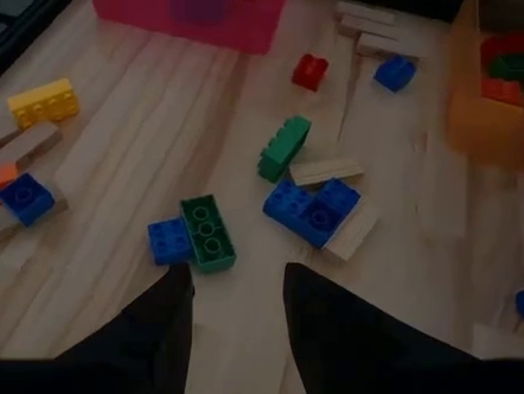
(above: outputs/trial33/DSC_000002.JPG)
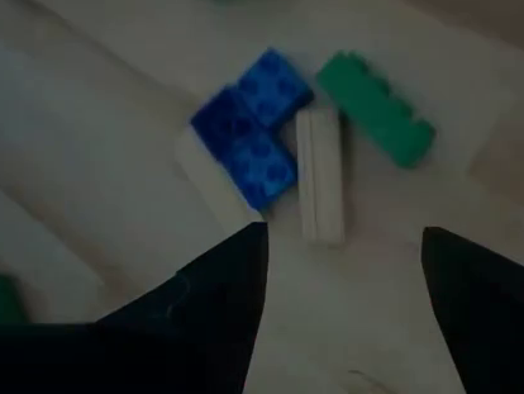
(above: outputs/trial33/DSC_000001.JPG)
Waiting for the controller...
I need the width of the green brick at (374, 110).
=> A grasp on the green brick at (374, 110) requires a jaw opening of about 24 millimetres.
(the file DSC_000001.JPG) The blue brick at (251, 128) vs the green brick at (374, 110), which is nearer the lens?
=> Looking at the blue brick at (251, 128) and the green brick at (374, 110), what sits nearer the lens is the green brick.
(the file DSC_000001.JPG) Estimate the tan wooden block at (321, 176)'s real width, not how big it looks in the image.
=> Measured across, the tan wooden block at (321, 176) comes to 24 millimetres.
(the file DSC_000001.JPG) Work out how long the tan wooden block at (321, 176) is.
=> Taking its longest dimension, the tan wooden block at (321, 176) measures about 75 millimetres.
